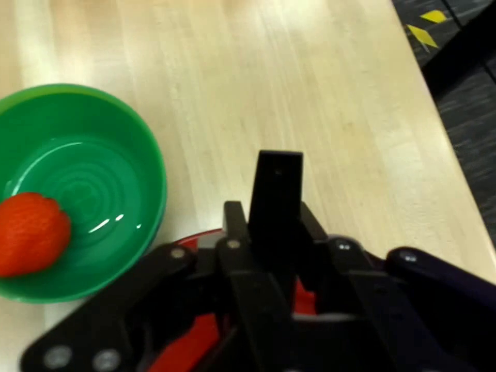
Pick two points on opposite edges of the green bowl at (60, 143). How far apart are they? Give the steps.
Physical span ≈ 12.4 cm
Opposite edges: (38, 86), (65, 300)
Apparent span = √((65 - 38)² + (300 - 86)²) = 216 px
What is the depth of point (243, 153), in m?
0.265
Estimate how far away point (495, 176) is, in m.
1.277
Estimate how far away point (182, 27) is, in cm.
29.5
